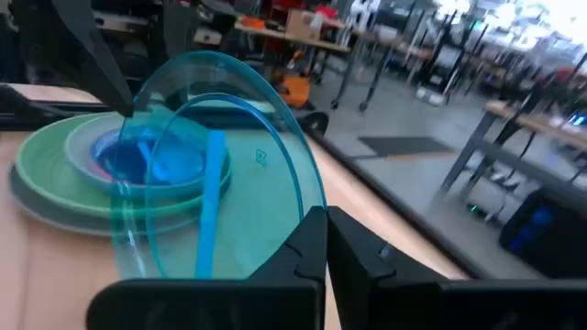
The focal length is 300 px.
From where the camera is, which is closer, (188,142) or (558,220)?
(188,142)

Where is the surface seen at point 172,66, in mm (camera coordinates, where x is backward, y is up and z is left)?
(-148, 50, 61)

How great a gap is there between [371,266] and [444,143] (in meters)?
4.272

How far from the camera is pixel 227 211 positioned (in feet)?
0.444

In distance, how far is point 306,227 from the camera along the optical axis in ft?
0.276

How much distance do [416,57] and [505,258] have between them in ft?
13.173

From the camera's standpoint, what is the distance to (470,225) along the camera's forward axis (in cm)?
231.7

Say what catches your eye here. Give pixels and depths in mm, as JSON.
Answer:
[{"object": "blue plate", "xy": [151, 159], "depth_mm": 155}]

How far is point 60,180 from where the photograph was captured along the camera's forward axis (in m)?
0.331

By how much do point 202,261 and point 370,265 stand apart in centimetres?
9.3

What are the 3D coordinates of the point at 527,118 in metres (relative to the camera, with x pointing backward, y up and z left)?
(-2.096, 0.342, -1.664)

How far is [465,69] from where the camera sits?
4.746m

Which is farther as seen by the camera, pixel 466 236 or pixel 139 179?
pixel 466 236

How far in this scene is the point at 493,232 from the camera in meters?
2.308

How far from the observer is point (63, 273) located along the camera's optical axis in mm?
273

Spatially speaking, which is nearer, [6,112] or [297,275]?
[297,275]

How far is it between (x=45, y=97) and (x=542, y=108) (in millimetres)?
3120

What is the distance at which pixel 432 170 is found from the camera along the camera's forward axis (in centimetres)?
302.7
